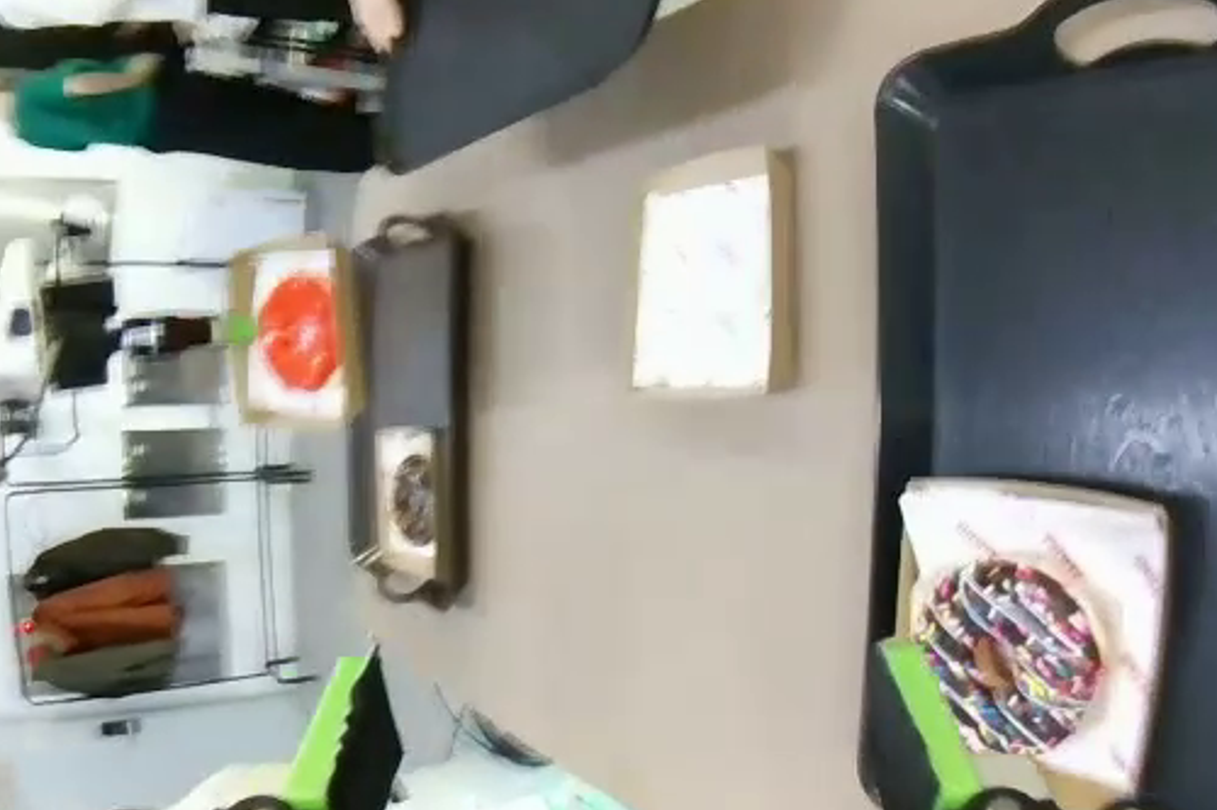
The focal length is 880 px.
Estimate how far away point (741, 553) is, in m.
0.547
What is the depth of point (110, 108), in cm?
226.4
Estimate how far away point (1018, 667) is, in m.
0.344
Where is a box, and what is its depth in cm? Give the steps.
Position in the image: (714, 329)
Endpoints: (713, 154), (713, 397)
Size in pixels = 397 - 154 = 243 px
True size ~ 15.0 cm
Distance = focal length * true size / size in pixels = 880 * 15.0 / 243 = 54.3 cm
